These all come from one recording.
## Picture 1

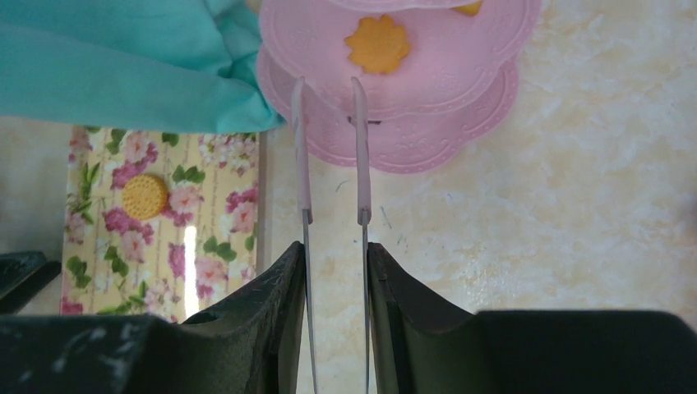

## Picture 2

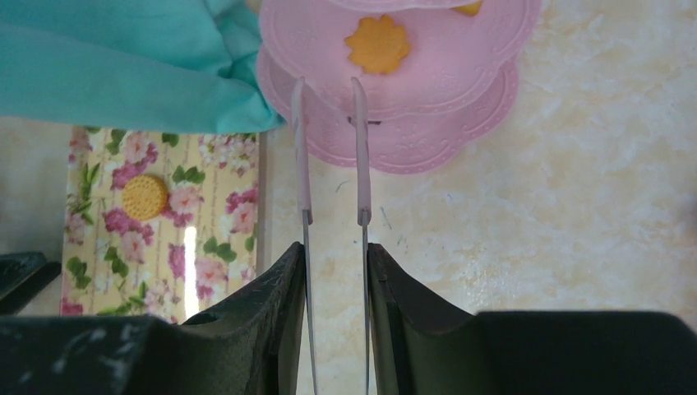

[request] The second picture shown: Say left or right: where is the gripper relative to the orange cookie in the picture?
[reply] right
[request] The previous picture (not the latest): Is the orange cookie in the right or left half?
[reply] left
